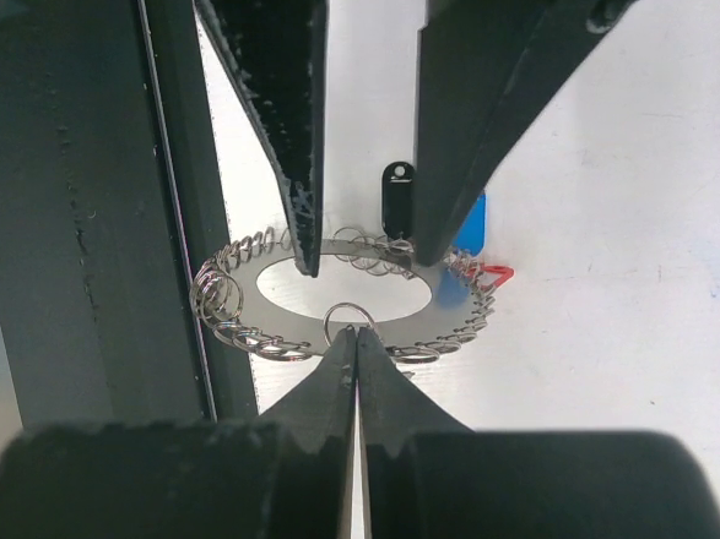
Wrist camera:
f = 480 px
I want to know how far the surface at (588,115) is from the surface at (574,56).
224 millimeters.
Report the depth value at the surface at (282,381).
322 millimeters.
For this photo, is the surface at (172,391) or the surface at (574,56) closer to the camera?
The surface at (574,56).
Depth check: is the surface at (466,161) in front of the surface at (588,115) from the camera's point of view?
Yes.
